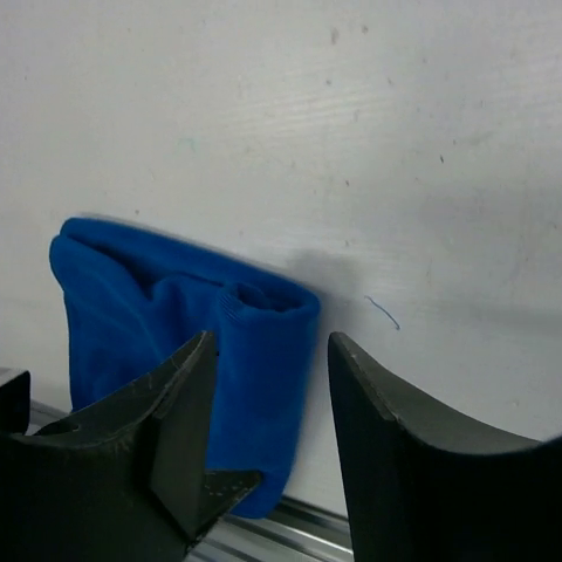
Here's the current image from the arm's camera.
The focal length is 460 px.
Q: Ignoring left-right and up-down, how far ahead of the fingers along the gripper's pointing direction is the soft roll near column 273, row 321 in cm? Leave out the unit.
A: 4.6
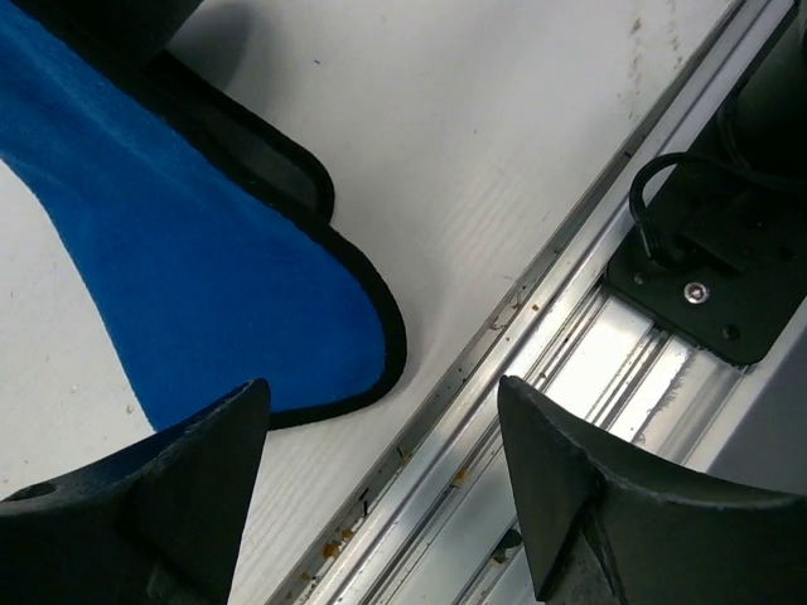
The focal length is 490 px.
Q: Ignoring left-right and up-down, how far ahead of the fingers along the gripper's pointing direction is the aluminium rail near column 593, row 354 in cm? Leave out the unit.
A: 4.4
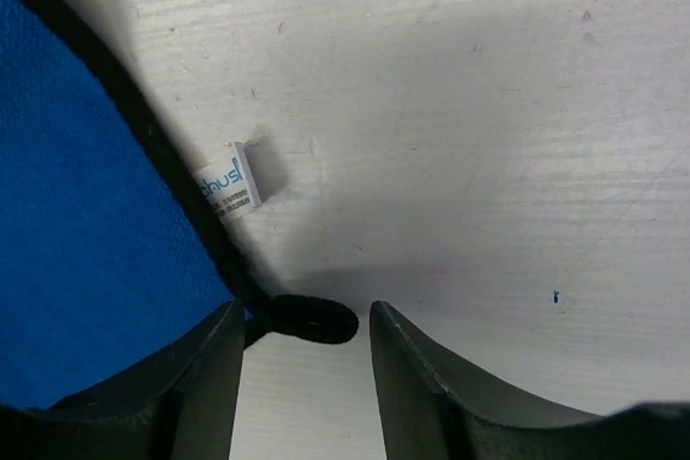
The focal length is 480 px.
Q: Ignoring left-right and up-down, how far ahead of the fingers along the gripper's pointing direction is the small white label tag near column 234, row 180 in cm? Leave out the unit.
A: 3.8
